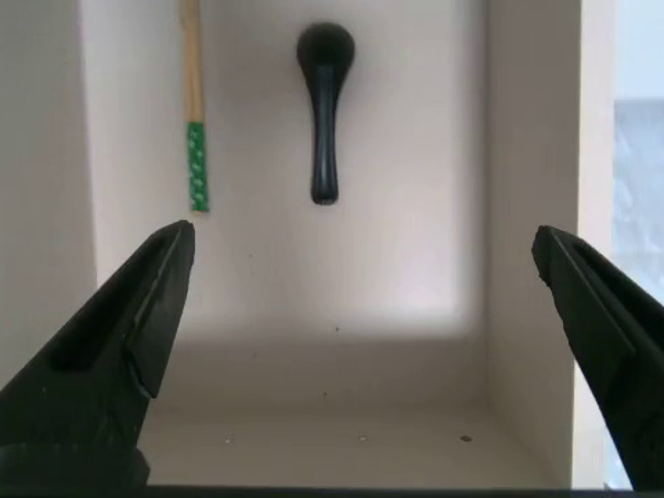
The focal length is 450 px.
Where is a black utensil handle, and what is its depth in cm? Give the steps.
Position in the image: (325, 181)
Edge pixels: (325, 67), (325, 204)
Size in pixels = 204 - 67 = 137 px
Physical size ≈ 10.4 cm
Distance = focal length * physical size / size in pixels = 450 * 10.4 / 137 = 34.2 cm
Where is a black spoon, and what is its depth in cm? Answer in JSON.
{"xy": [325, 47], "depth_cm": 34.1}
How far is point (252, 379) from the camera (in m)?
0.391
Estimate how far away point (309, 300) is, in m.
0.383
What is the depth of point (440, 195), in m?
0.373
